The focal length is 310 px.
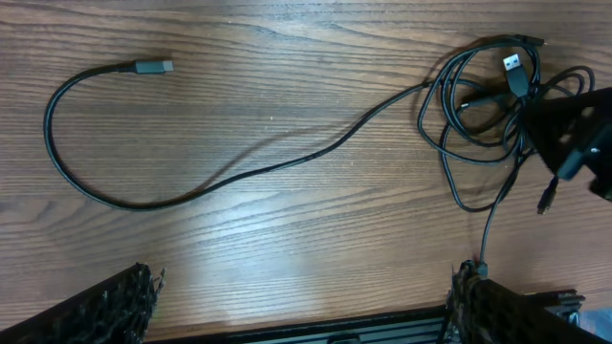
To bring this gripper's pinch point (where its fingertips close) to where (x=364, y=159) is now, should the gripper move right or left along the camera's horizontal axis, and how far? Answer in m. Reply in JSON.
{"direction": "right", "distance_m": 0.062}

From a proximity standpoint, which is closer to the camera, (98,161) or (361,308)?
(98,161)

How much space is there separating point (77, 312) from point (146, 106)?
0.778 feet

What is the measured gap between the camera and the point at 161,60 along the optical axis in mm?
255

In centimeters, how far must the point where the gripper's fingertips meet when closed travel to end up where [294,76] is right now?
22.1

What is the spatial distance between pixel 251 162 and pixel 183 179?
67 mm

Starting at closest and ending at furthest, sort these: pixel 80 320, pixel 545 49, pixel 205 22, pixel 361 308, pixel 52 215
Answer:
pixel 80 320
pixel 205 22
pixel 52 215
pixel 545 49
pixel 361 308

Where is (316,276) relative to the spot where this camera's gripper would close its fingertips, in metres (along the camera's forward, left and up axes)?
(0.295, -0.013, -0.097)

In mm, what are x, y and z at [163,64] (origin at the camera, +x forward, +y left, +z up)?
(251, 117, 88)

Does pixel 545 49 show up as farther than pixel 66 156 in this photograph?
Yes

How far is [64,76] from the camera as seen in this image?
246mm

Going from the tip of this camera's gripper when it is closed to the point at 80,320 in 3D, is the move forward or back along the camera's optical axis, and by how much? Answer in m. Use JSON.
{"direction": "back", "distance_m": 0.029}

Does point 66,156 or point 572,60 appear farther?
point 572,60

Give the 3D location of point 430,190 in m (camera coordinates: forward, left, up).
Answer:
(0.365, -0.146, -0.021)

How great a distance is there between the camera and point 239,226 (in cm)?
33.8

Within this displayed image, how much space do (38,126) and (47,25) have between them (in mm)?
83

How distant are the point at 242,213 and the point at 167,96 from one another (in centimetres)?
13.6

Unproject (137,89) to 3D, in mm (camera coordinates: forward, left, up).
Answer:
(260, 143, 70)

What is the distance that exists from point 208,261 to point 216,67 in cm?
21.1

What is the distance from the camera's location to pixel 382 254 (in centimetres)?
39.5

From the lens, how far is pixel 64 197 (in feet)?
0.94

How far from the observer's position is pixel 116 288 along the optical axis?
78mm

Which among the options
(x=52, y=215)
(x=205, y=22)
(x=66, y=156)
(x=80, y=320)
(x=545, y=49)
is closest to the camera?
(x=80, y=320)

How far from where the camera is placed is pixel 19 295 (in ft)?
1.06

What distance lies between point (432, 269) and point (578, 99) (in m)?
0.28

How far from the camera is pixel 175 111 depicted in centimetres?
27.4

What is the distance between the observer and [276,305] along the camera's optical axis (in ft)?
1.31
